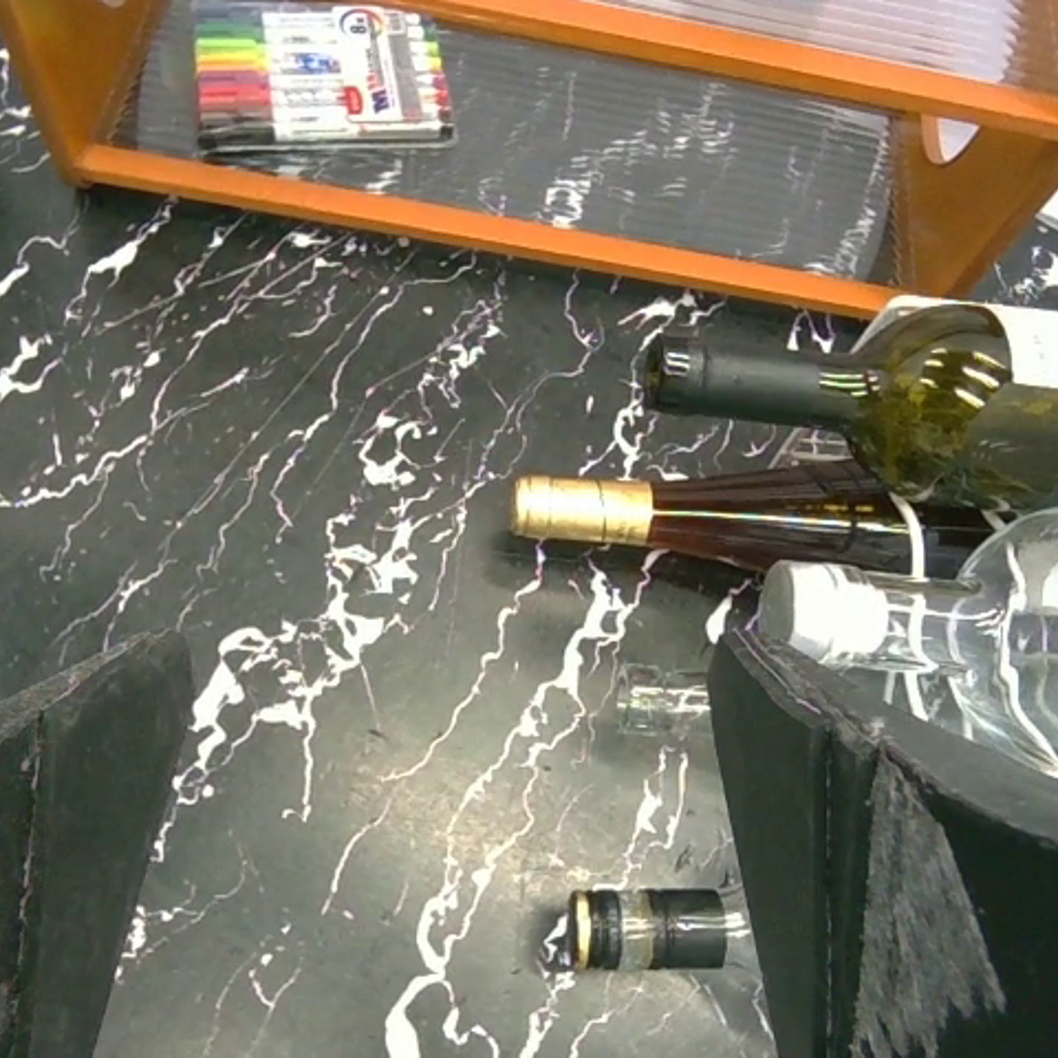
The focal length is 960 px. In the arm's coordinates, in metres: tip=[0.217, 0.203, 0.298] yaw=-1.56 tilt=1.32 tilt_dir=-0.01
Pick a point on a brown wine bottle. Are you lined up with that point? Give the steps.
Brown wine bottle: pixel (757, 519)
Spot straight below the gripper: (420, 869)
Error right in the image ≈ 0.147 m
Error up in the image ≈ 0.145 m
Image right, in the arm's axes = (cos(yaw), sin(yaw)) = (cos(-1.56), sin(-1.56)) = (0.011, -1.000)
Image up, in the arm's axes = (-sin(yaw), cos(yaw)) = (1.000, 0.011)
Move = error right · image right + error up · image up = 0.147 · (0.011, -1.000) + 0.145 · (1.000, 0.011) = (0.147, -0.145) m
New position = tip + move = (0.217, 0.203) + (0.147, -0.145) = (0.364, 0.058) m
Distance to move = √(0.147² + (-0.145)²) = 0.206 m
Lined up (within 0.02 m)? 0.206 ≥ 0.02, so no
